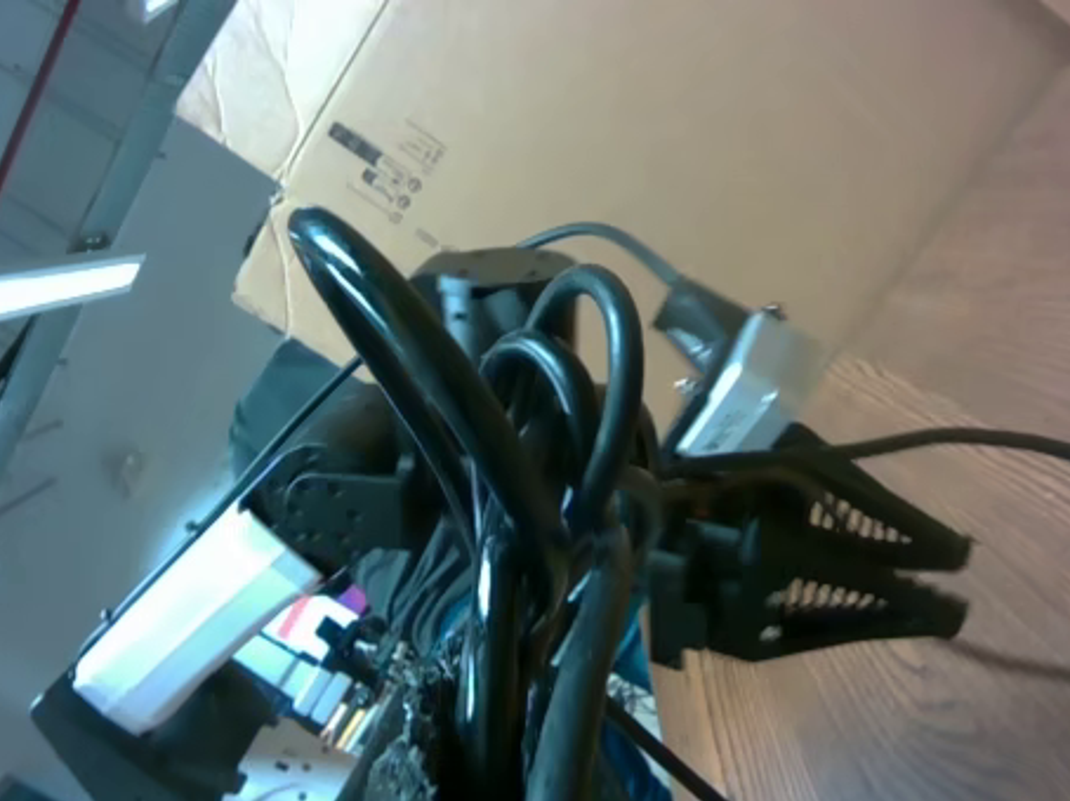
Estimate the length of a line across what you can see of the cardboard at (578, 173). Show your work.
Physical size ~ 82.7 cm
Edge pixels: (282, 182), (977, 162)
Apparent size = sqrt((977 - 282)**2 + (182 - 162)**2) = 695 px
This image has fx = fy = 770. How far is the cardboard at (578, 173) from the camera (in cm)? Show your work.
Distance from the camera = focal length * physical size / apparent size = 770 * 82.7 / 695 = 91.6 cm
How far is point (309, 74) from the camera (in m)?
0.913
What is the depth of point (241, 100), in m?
0.925
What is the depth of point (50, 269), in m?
2.851
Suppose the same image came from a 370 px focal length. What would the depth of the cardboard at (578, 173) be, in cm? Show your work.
Distance from the camera = focal length * physical size / apparent size = 370 * 82.7 / 695 = 44.0 cm
